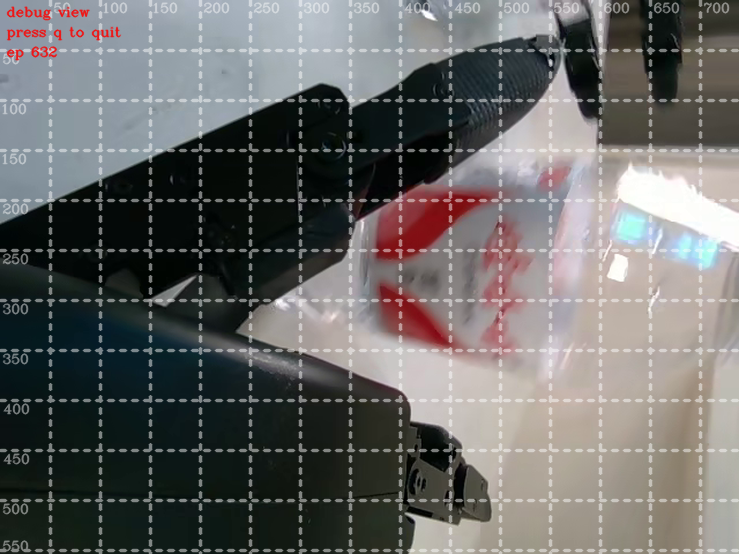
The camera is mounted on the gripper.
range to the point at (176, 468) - 5.5 cm
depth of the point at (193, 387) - 5.6 cm
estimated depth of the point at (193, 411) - 5.6 cm
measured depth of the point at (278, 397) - 6.5 cm
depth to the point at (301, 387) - 6.8 cm
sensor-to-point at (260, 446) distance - 6.3 cm
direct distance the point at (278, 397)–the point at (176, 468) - 1.6 cm
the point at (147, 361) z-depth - 5.3 cm
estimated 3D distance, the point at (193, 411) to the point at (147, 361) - 0.9 cm
